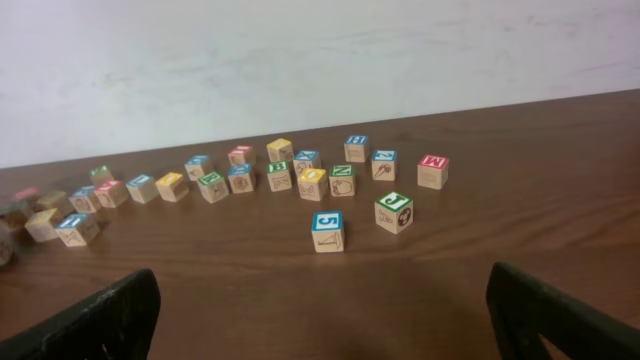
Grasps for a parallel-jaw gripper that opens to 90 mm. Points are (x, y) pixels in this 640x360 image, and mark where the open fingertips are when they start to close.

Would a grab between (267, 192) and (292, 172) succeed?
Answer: Yes

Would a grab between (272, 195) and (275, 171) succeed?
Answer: Yes

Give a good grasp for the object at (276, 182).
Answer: [[264, 184], [299, 178]]

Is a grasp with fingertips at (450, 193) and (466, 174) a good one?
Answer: No

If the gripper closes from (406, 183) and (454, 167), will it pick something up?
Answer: Yes

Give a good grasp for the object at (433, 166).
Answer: [[402, 172], [466, 182]]

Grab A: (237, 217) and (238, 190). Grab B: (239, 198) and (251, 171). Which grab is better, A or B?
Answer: B

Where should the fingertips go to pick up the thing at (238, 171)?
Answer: [[239, 199], [265, 170]]

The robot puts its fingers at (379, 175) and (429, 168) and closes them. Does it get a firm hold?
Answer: No

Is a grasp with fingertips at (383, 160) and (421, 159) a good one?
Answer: No

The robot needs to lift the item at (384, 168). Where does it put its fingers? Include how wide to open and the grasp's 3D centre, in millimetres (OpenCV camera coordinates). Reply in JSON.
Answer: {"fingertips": [[366, 171], [405, 171]], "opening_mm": 52, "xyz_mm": [93, -10, 440]}

